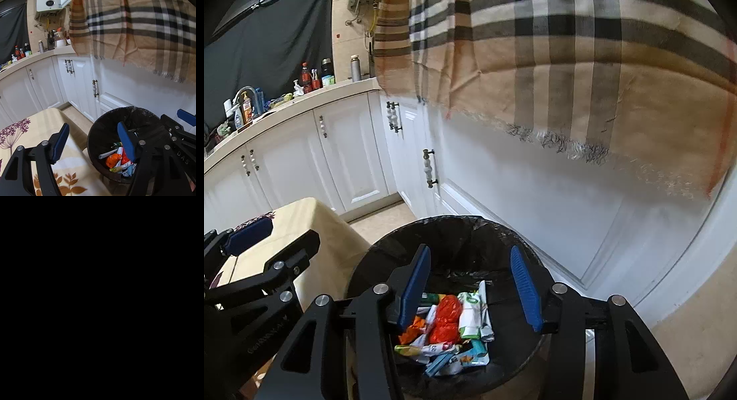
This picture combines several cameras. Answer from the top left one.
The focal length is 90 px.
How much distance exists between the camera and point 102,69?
473 millimetres

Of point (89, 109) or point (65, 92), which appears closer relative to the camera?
point (89, 109)

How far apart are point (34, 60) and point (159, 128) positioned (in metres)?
1.057

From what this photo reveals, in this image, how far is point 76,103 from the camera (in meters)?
1.002

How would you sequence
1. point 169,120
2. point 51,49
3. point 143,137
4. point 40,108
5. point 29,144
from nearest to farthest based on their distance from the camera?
1. point 169,120
2. point 29,144
3. point 143,137
4. point 40,108
5. point 51,49

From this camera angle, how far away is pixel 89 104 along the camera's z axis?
74.9 centimetres

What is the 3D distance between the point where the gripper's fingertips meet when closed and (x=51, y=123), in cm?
14.2

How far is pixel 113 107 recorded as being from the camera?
53.2 cm

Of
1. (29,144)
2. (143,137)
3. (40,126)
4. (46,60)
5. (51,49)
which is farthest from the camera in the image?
(51,49)

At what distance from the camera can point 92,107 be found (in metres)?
0.750

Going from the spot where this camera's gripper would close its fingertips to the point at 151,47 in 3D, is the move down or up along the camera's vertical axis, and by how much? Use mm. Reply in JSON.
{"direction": "up", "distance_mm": 180}

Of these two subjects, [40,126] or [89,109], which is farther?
[89,109]

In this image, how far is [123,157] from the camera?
272 mm

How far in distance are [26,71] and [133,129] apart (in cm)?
100.6

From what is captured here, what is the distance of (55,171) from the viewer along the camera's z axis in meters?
0.111

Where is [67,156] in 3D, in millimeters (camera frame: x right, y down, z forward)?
(-55, 109, 138)

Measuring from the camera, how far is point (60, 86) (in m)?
1.046

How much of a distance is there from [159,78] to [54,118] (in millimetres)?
360

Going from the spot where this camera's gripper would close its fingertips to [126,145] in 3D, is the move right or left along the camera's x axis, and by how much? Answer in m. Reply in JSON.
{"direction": "right", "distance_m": 0.037}

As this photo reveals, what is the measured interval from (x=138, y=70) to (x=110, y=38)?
0.528 ft

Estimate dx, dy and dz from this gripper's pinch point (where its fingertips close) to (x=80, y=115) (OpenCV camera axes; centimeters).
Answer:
(-19.1, 17.2, 93.0)

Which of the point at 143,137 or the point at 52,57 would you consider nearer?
the point at 143,137

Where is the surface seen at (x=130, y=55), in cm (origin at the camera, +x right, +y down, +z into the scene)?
(10.3, -13.2, 25.6)

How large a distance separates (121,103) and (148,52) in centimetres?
30.6

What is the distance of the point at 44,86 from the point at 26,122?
2.641ft

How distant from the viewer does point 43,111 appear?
0.251 metres

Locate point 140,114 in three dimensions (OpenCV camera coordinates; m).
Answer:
(0.169, 0.063, 0.335)
